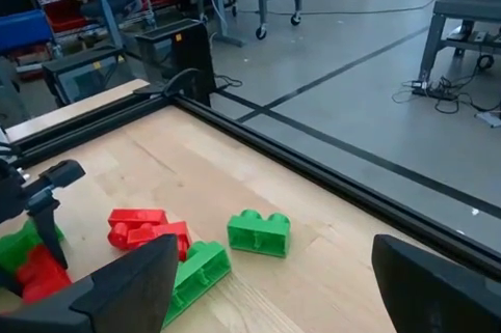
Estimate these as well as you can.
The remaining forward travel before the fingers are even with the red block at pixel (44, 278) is 18cm.
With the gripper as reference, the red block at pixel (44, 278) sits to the left.
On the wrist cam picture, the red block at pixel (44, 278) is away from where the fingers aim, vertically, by 14cm down.
